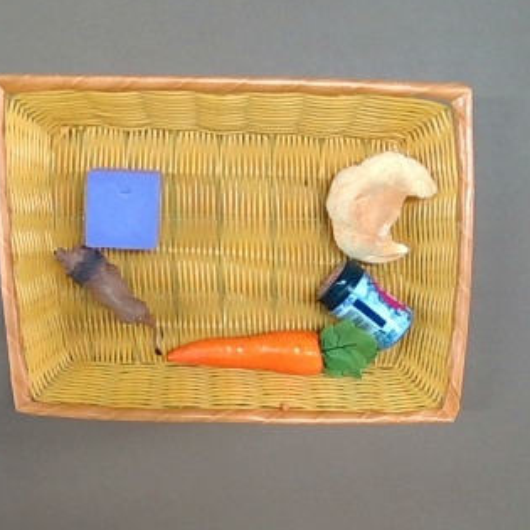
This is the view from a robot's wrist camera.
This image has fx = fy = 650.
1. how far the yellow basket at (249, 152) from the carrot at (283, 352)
18.3 cm.
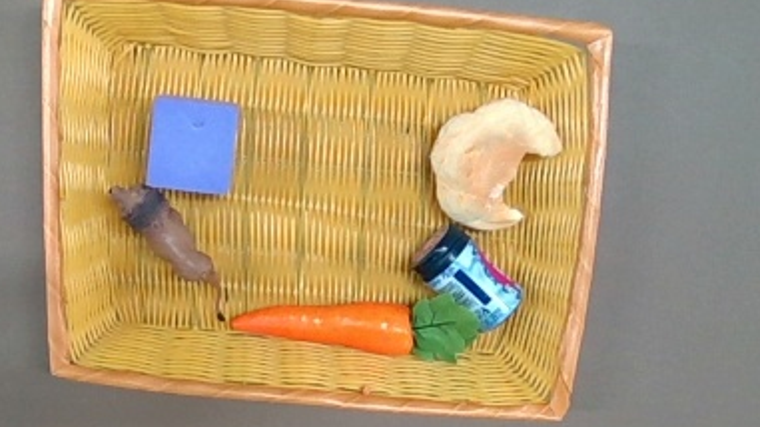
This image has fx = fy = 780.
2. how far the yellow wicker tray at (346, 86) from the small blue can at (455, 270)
16.4 cm.
